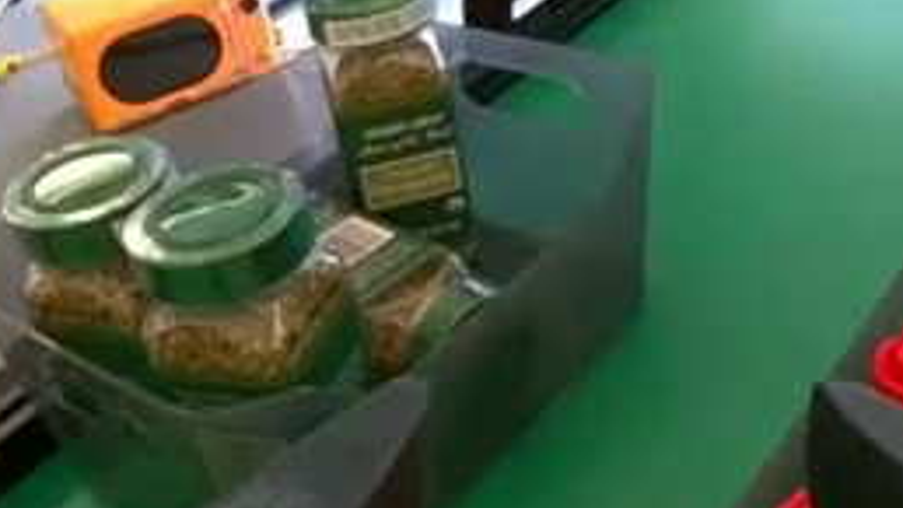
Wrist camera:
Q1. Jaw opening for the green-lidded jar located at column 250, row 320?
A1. 4.9 centimetres.

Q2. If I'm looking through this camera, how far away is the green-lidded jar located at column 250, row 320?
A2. 28.3 centimetres.

